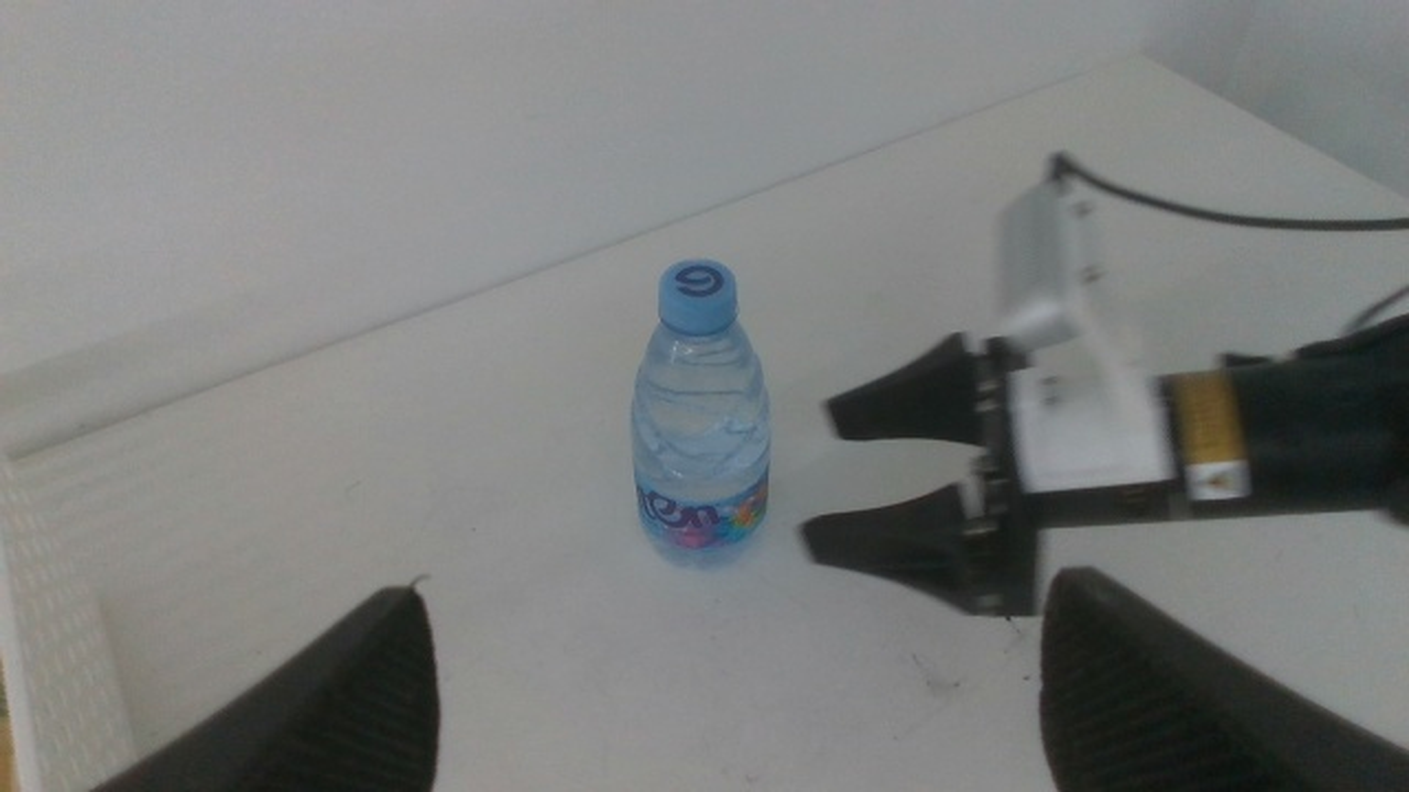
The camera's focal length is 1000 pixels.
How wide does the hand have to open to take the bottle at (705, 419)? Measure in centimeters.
6.1 centimeters
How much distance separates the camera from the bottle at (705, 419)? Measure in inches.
16.6 inches
